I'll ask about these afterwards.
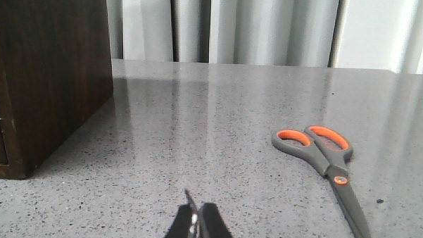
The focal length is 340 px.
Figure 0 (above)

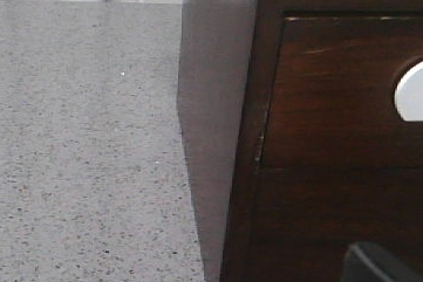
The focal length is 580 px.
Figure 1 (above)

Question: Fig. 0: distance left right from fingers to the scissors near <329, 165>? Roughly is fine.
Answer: right by 12 centimeters

